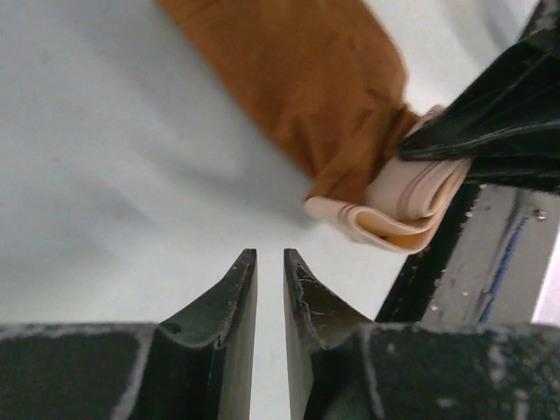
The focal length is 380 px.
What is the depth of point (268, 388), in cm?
19.2
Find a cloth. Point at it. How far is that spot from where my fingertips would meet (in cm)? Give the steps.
Where the fingertips would meet: at (268, 259), depth ≈ 14.9 cm
Cloth: at (302, 57), depth ≈ 19.4 cm
Ahead = object depth − fingertip depth = 19.4 − 14.9 = 4.5 cm
Right of the fingertips ≈ 1.7 cm
Down from the fingertips ≈ -9.8 cm
Total distance = √(ahead² + right² + down²) = √(4.5² + 1.7² + (-9.8)²) = 10.9 cm
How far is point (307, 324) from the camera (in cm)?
7.7
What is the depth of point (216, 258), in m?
0.18
